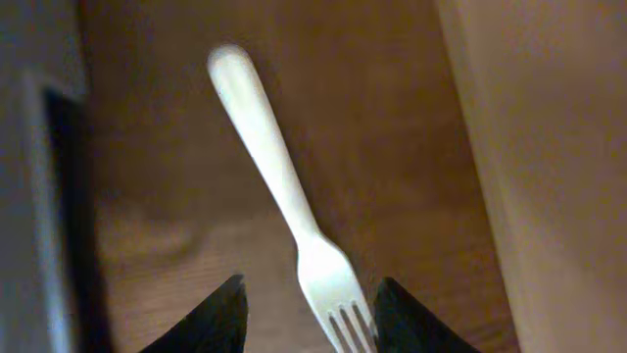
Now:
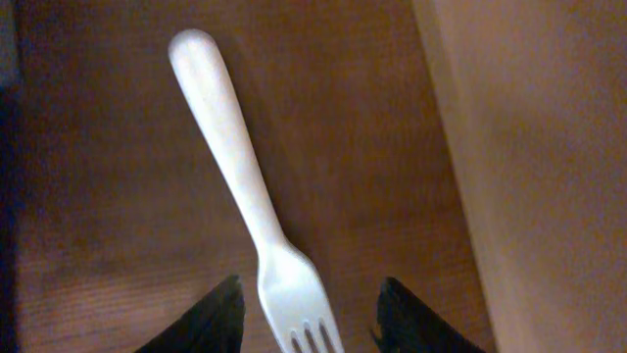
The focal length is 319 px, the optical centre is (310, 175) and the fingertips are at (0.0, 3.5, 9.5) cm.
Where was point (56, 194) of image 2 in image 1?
[126, 192]
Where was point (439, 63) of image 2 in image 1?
[460, 58]
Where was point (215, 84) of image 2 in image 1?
[250, 95]
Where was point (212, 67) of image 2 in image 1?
[247, 79]
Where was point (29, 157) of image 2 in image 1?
[100, 160]
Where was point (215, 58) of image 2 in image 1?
[249, 71]
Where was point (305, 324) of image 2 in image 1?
[340, 305]
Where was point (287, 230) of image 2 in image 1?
[321, 223]
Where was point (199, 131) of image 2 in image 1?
[239, 139]
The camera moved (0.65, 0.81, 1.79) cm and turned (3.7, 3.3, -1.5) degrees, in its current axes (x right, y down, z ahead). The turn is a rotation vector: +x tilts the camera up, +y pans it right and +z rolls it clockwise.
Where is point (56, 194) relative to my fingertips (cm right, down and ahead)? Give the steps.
In image 1: (126, 192)
Lens distortion: small
With the camera's turn undone = (126, 192) rotated by (-3.7, -3.3, 1.5) degrees = (99, 208)
Parallax in x = 99 - 56 = 43 px
Pixels from centre = 99 - 310 = -211 px
Depth = (focal length * move right - pixels from centre * move ahead) / parallax = (319 * 0.65 - (-211) * 1.79) / 43 = (207.35 - (-377.69)) / 43 = 585.04 / 43 = 13.6 cm
Right of the camera: about -11.0 cm
Down from the camera: about 0.8 cm
From the fingertips = (right, down, depth) - fingertips = (-11.0, 0.8, 13.6) - (0.0, 3.5, 9.5) = (-11.0, -2.7, 4.1) cm
Would the fingertips close on that exact spot? no
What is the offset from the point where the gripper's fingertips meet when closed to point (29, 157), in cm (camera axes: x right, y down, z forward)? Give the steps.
In image 1: (100, 160)
Lens distortion: small
With the camera's turn undone = (100, 160) rotated by (-3.7, -3.3, 1.5) degrees = (73, 174)
Parallax in x = 73 - 29 = 44 px
Pixels from centre = 73 - 310 = -237 px
Depth = (focal length * move right - pixels from centre * move ahead) / parallax = (319 * 0.65 - (-237) * 1.79) / 44 = (207.35 - (-424.23)) / 44 = 631.58 / 44 = 14.4 cm
Right of the camera: about -12.9 cm
Down from the camera: about -0.8 cm
From the fingertips = (right, down, depth) - fingertips = (-12.9, -0.8, 14.4) - (0.0, 3.5, 9.5) = (-12.9, -4.3, 4.9) cm
Would the fingertips close on that exact spot? no
